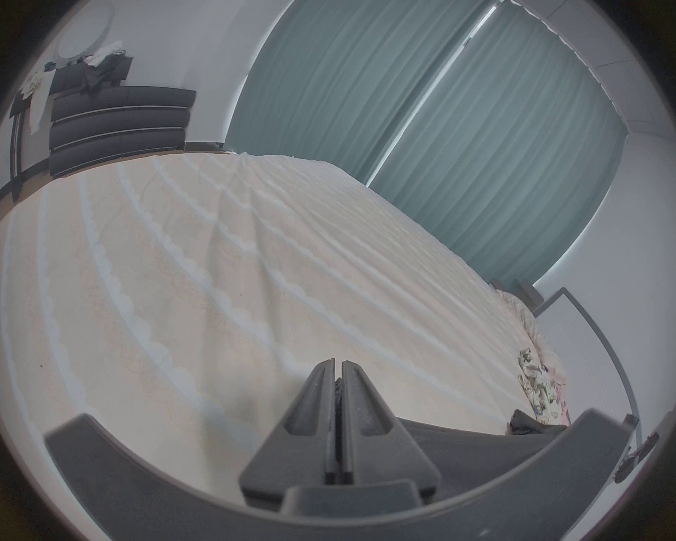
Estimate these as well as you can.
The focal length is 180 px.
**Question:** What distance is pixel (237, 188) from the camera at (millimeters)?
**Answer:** 315

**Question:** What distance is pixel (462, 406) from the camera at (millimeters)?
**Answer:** 201

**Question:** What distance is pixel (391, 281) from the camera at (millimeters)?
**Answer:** 351

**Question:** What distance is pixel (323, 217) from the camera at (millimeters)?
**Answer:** 403

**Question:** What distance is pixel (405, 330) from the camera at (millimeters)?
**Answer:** 267

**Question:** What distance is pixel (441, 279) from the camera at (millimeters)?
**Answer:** 531

